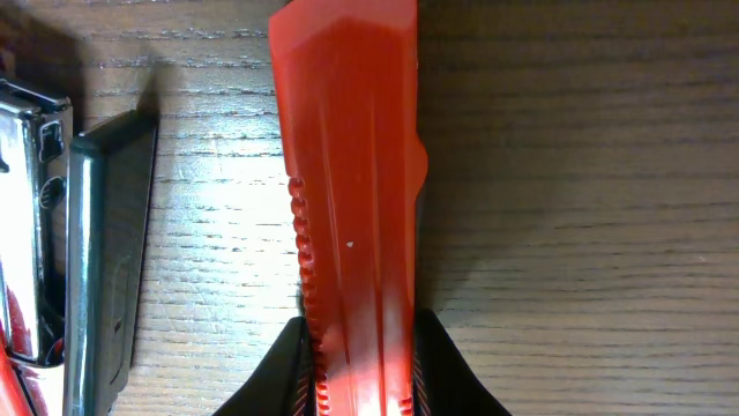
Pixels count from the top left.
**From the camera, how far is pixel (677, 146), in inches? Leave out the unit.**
2.8

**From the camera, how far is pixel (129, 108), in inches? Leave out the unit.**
2.9

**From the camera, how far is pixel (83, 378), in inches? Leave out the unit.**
3.3

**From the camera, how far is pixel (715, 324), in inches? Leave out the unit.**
3.7

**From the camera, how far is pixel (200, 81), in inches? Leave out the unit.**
2.8

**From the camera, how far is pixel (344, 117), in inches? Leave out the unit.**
2.4

